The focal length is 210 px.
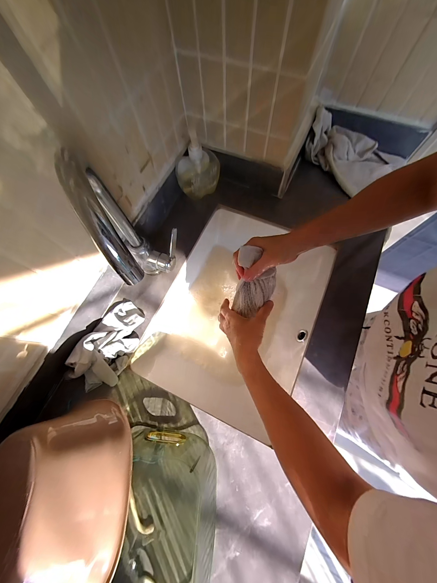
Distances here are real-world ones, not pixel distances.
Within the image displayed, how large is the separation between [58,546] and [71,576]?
3.9 cm

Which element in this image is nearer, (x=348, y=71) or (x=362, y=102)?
(x=348, y=71)

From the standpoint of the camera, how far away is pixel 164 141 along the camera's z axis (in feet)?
1.511

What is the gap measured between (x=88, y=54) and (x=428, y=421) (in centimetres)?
55.0

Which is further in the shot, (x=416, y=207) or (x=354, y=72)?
(x=354, y=72)

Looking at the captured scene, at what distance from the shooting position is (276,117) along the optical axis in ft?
1.323

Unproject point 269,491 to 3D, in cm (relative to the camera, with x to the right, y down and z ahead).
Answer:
(8.6, 34.0, 36.3)

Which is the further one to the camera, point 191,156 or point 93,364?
point 191,156

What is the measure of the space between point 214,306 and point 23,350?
0.389 metres

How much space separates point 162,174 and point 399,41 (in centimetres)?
53.2

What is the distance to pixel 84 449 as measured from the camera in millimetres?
283

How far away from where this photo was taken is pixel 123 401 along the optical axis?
419 millimetres

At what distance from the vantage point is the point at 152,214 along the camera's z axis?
50.1 cm

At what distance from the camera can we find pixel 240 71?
0.373 m

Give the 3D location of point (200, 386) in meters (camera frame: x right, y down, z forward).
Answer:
(-0.043, 0.222, 0.502)

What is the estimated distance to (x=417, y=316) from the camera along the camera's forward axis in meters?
0.249

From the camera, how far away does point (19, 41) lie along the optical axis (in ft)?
0.694

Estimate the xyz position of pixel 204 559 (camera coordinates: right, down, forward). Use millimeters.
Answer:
(-22, 417, 333)

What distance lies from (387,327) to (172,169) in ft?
1.725

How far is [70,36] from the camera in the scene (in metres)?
0.246

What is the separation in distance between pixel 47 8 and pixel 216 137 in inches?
13.40

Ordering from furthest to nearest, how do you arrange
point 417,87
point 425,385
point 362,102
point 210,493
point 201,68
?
point 362,102 > point 417,87 > point 201,68 > point 210,493 > point 425,385

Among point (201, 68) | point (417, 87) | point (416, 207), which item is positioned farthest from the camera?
point (417, 87)
